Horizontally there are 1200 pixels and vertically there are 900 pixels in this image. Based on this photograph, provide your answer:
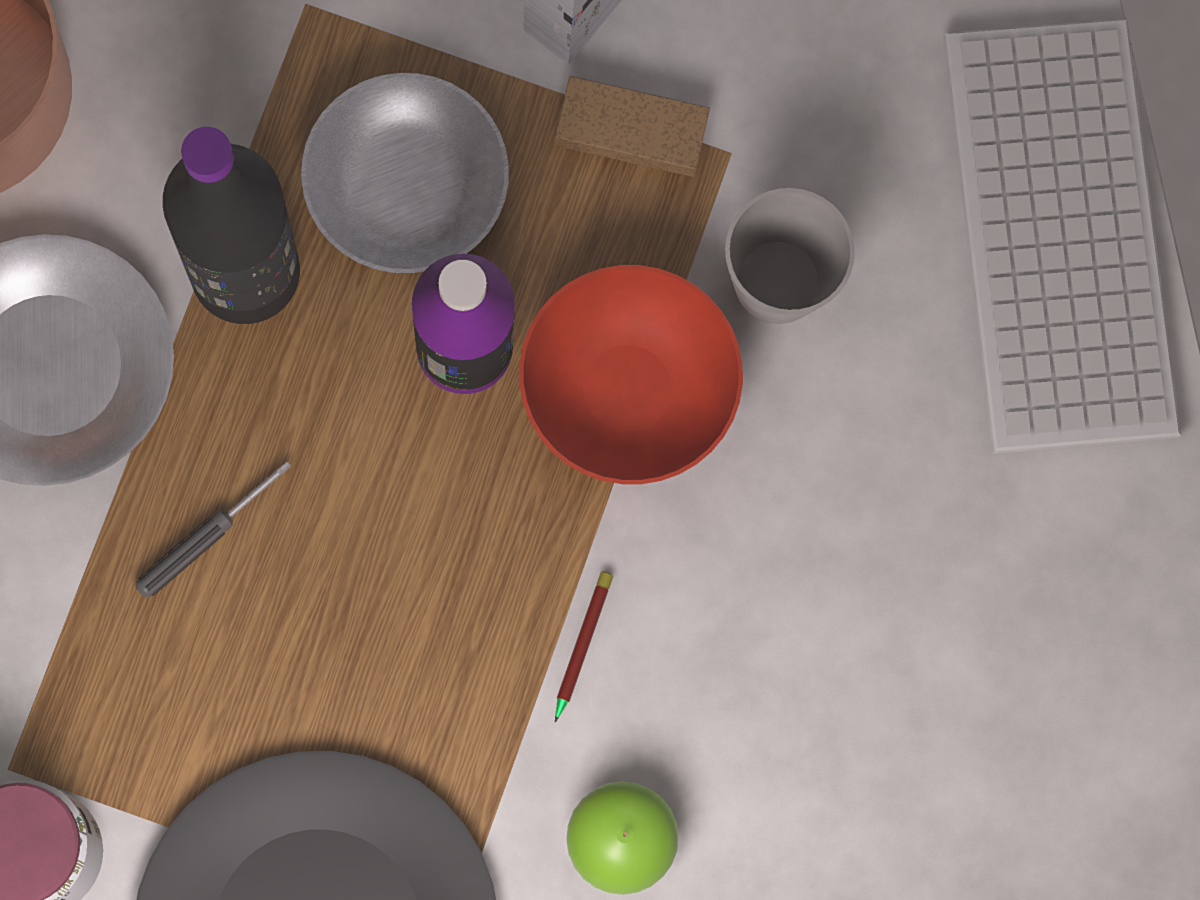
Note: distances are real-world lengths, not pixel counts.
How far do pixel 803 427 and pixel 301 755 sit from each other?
0.410 m

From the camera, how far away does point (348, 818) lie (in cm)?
206.6

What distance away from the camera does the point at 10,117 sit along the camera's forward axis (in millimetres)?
2149

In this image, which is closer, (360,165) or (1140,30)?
(360,165)

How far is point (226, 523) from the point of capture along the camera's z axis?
209.2 centimetres

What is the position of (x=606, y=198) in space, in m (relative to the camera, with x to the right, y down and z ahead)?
(0.005, -0.176, 2.157)

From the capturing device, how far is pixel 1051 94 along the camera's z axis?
2165 millimetres

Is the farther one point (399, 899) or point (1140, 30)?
point (1140, 30)

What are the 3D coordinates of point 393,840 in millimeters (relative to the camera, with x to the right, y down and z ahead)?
(-138, 261, 2064)

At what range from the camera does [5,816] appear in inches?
77.00

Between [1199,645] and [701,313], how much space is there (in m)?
0.410

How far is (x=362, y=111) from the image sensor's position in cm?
214.6

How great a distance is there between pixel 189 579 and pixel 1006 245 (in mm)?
608

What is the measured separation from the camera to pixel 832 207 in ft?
6.799

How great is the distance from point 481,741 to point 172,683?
0.212m

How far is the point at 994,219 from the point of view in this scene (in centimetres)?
214.7
